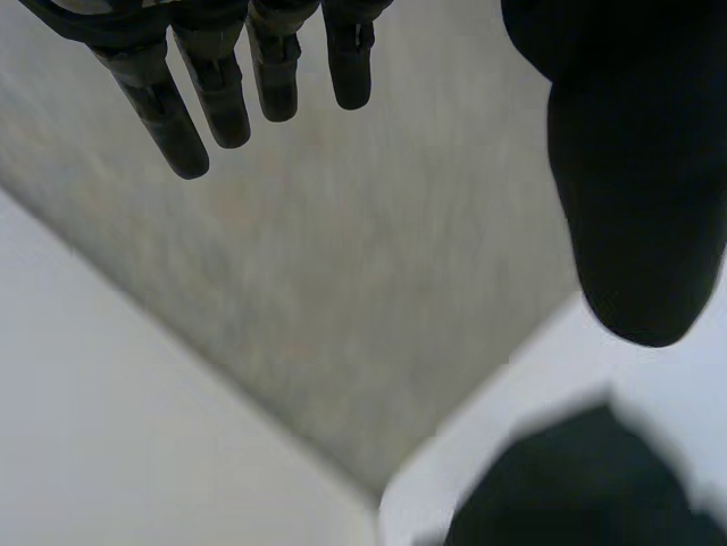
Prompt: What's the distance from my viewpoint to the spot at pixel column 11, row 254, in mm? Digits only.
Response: 484

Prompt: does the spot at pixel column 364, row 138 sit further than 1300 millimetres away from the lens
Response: No.

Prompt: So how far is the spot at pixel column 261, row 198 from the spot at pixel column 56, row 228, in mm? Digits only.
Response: 253

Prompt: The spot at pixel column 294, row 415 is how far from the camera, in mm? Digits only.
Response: 606

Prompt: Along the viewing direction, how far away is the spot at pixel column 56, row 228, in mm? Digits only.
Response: 541

